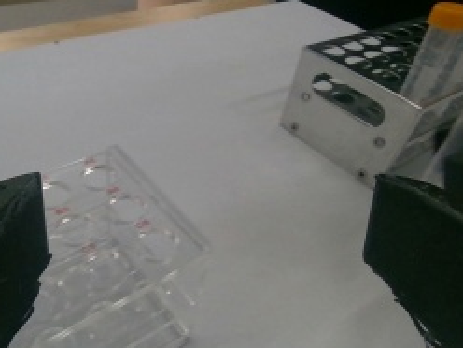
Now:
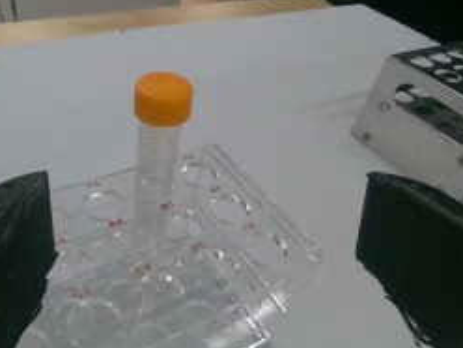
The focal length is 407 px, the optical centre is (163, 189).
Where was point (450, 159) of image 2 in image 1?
[367, 142]
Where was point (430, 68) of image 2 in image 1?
[341, 56]
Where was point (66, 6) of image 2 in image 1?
[23, 21]
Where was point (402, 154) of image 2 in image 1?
[326, 141]
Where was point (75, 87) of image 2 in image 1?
[5, 101]
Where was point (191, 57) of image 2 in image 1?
[125, 62]
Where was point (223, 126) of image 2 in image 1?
[153, 128]
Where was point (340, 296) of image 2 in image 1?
[263, 284]
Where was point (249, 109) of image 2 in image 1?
[180, 109]
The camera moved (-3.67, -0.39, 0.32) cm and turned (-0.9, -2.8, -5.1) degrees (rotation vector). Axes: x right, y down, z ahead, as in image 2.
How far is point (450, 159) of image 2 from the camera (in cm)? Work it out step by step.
Match in image 1: (367, 142)
Lens distortion: small
With the camera's turn undone = (367, 142) rotated by (0.9, 2.8, 5.1) degrees = (397, 154)
Shift in x = 397 - 450 = -53 px
Pixels from centre = 397 - 163 = 234 px
Depth = (focal length · move right - pixels from centre · move ahead) / shift = (407 · (-3.67) - 234 · 0.32) / (-53) = (-1493.69 - 74.88) / (-53) = -1568.57 / (-53) = 29.6 cm
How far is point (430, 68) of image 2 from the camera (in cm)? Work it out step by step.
Match in image 1: (341, 56)
Lens distortion: small
With the camera's turn undone = (341, 56) rotated by (0.9, 2.8, 5.1) degrees = (378, 63)
Shift in x = 378 - 430 = -52 px
Pixels from centre = 378 - 163 = 215 px
Depth = (focal length · move right - pixels from centre · move ahead) / shift = (407 · (-3.67) - 215 · 0.32) / (-52) = (-1493.69 - 68.8) / (-52) = -1562.49 / (-52) = 30.0 cm
